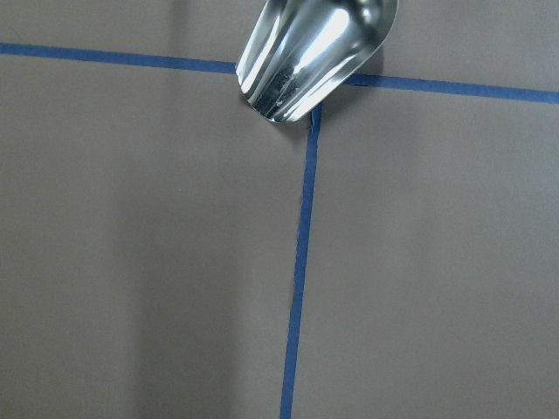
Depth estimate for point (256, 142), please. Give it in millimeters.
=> The camera is 357 millimeters from point (256, 142).
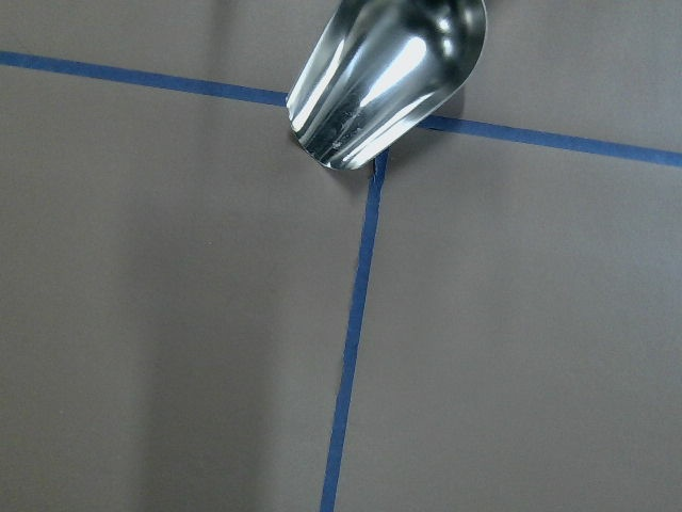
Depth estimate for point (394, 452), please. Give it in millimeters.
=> The camera is 362 millimeters from point (394, 452).
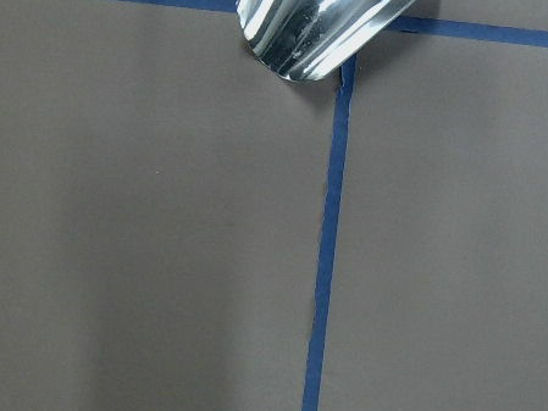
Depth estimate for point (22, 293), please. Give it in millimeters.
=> The camera is 375 millimeters from point (22, 293).
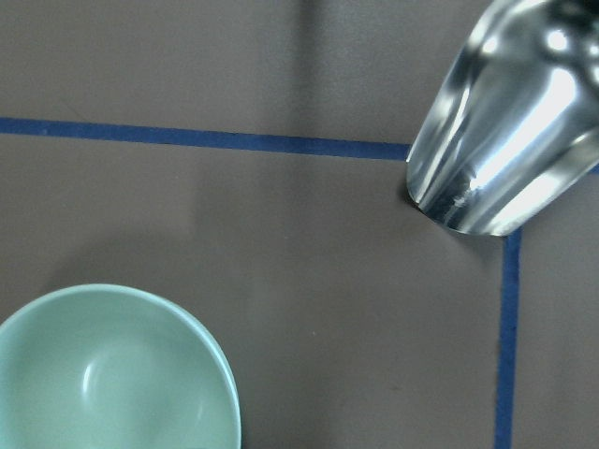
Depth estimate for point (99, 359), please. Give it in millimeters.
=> The camera is 255 millimeters from point (99, 359).
